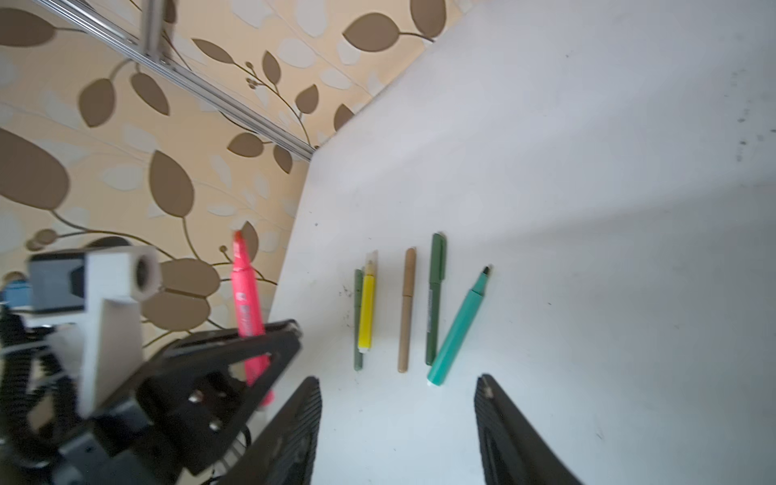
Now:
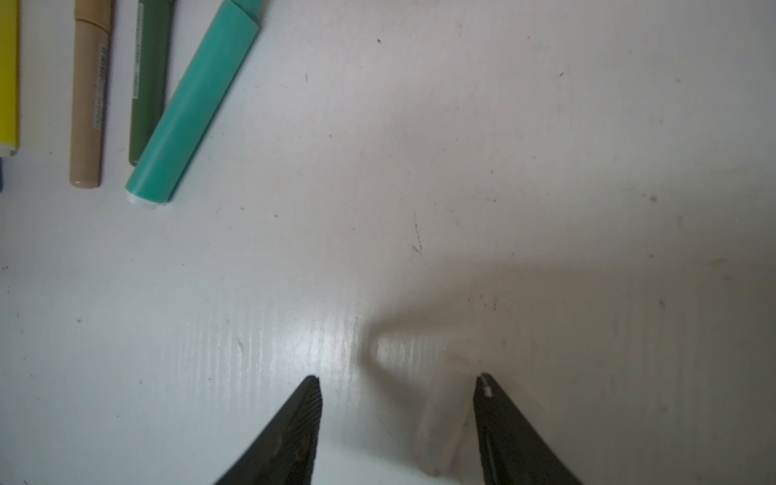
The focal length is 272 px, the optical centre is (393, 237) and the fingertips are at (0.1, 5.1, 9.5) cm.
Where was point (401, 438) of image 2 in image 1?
out of view
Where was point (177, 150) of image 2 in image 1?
[449, 360]
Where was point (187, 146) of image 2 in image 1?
[452, 357]
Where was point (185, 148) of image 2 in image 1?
[451, 358]
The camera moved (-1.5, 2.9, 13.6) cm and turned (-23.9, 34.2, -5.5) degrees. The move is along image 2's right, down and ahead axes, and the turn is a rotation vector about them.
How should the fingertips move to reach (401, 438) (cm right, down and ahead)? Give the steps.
Same point in image 1: out of view, so can't triangulate
Estimated depth ≈ 11.3 cm
Right of the camera ≈ 0.3 cm
Down from the camera ≈ 7.8 cm
Offset = (right, down, depth) - fingertips = (0.3, 7.8, 11.3) - (0.1, 5.1, 9.5) = (0.2, 2.7, 1.8) cm
Is that point where the fingertips would close? no
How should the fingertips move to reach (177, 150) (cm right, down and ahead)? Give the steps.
Same point in image 1: (449, 360)
Lens distortion: small
With the camera's turn undone = (449, 360) rotated by (23.9, -34.2, 5.5) degrees = (274, 237)
Shift in x = 274 - 177 = 97 px
Pixels from centre = 274 - 393 = -119 px
Depth = (focal length × move right - pixels from centre × move ahead) / shift = (272 × (-1.5) - (-119) × 13.6) / 97 = (-408 - (-1618.4)) / 97 = 1210.4 / 97 = 12.5 cm
Right of the camera ≈ -10.0 cm
Down from the camera ≈ -3.7 cm
Offset = (right, down, depth) - fingertips = (-10.0, -3.7, 12.5) - (0.1, 5.1, 9.5) = (-10.1, -8.8, 3.0) cm
Is that point where the fingertips would close? no
